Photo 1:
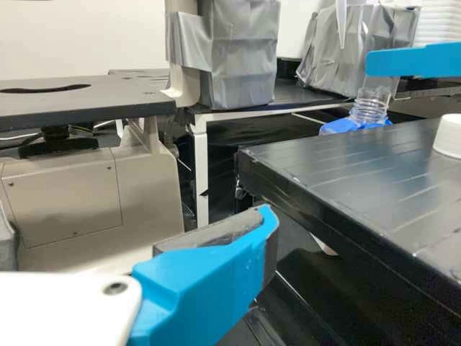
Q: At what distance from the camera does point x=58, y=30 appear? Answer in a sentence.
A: As far as I can tell, point x=58, y=30 is 76.2 centimetres from the camera.
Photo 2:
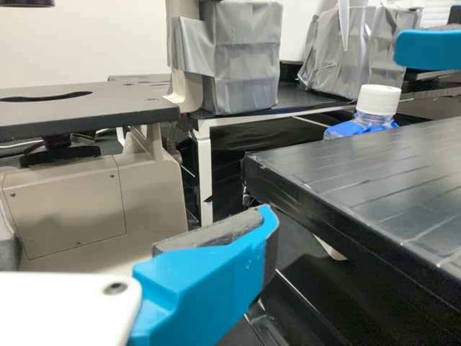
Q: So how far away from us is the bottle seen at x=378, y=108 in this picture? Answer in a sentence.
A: As far as I can tell, the bottle seen at x=378, y=108 is 32.5 centimetres from the camera.
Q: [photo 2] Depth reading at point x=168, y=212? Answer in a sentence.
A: The z-distance from the camera to point x=168, y=212 is 33.5 centimetres.
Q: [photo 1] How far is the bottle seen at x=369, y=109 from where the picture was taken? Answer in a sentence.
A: The estimated depth of the bottle seen at x=369, y=109 from the camera is 33.0 centimetres.
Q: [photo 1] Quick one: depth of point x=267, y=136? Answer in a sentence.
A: Along the camera's viewing axis, point x=267, y=136 is 76.3 centimetres out.
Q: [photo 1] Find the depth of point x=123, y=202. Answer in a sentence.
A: The camera sees point x=123, y=202 at a depth of 31.8 centimetres.
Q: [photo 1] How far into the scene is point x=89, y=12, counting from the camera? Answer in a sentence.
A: The distance from the camera to point x=89, y=12 is 77.3 centimetres.
